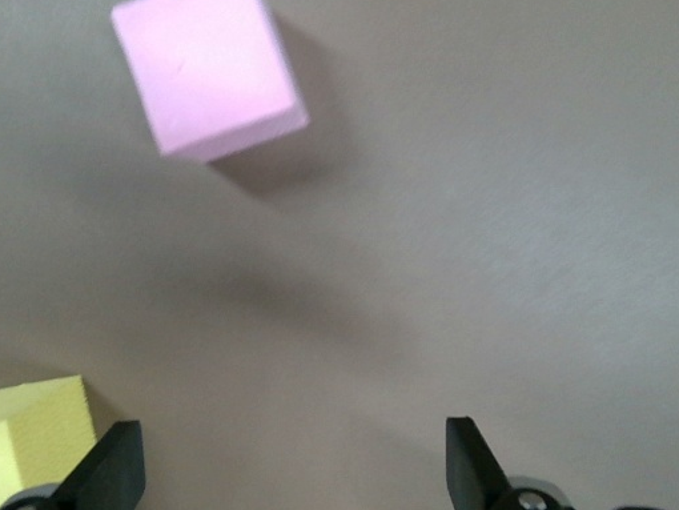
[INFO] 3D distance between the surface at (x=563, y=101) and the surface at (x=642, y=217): 71 mm
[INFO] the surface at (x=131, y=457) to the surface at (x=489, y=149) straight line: 210 mm
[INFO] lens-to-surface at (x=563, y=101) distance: 258 mm
